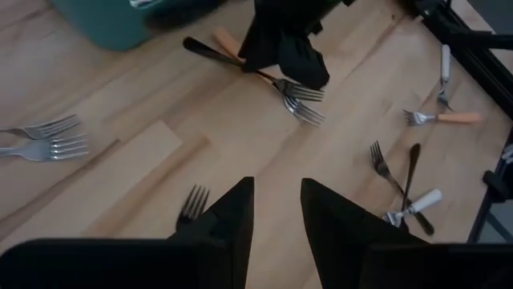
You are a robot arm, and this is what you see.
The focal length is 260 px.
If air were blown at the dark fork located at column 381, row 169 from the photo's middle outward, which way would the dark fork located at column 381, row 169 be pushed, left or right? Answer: right
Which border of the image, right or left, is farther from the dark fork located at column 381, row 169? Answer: left
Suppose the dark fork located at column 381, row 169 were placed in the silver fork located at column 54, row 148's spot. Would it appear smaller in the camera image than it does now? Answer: no
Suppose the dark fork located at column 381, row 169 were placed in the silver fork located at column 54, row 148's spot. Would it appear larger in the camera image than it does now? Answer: yes
